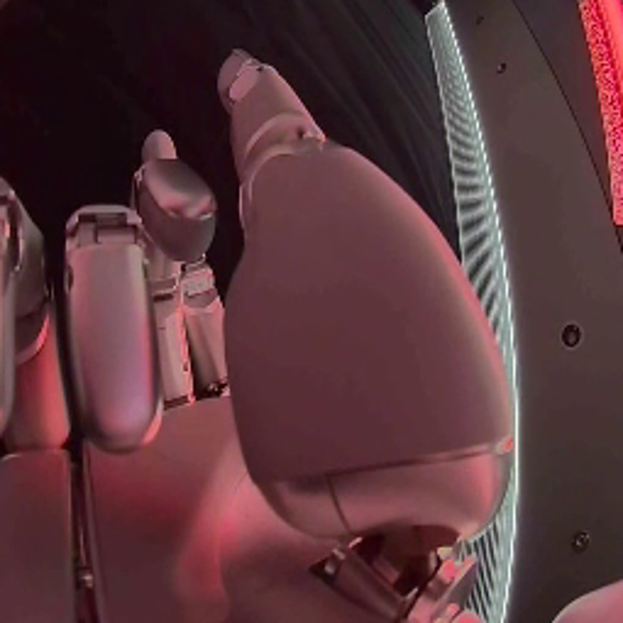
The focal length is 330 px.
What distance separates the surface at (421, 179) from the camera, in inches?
Its depth is about 59.7 in.
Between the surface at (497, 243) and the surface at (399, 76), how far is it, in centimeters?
Straight line: 87.6 cm.
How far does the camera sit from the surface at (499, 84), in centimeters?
The depth is 175.0 cm.
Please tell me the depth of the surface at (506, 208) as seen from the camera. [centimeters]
156.0 cm, roughly.
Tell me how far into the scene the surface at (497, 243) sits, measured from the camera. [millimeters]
Its depth is about 1572 mm.
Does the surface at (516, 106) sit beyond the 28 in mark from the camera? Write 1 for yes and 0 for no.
1
